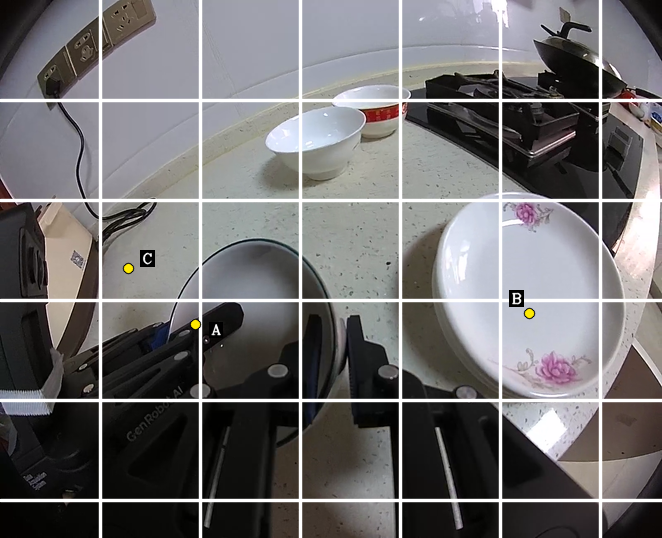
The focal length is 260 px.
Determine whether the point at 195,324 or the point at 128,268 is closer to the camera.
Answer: The point at 195,324
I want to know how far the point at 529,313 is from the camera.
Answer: 125 mm
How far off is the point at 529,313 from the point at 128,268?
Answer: 448 mm
